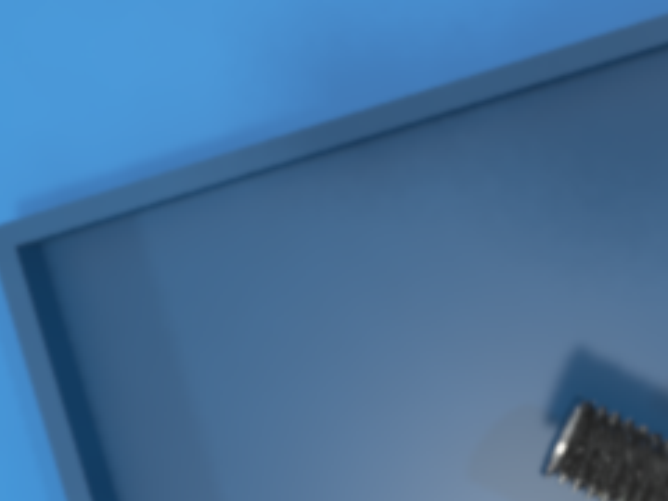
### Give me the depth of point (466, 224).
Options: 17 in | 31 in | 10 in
10 in

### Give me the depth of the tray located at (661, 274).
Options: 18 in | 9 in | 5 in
9 in

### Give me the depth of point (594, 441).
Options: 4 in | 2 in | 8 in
8 in

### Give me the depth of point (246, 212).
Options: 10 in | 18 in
10 in

